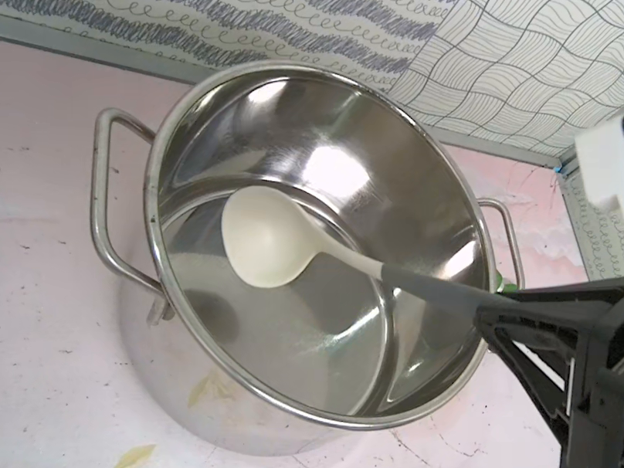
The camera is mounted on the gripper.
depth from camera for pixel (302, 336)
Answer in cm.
51.1 cm or so.
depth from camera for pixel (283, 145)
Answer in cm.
50.0 cm or so.
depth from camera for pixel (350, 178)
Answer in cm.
52.5 cm or so.
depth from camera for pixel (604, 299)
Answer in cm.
20.5 cm or so.
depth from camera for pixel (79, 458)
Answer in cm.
41.2 cm or so.
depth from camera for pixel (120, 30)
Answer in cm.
58.0 cm or so.
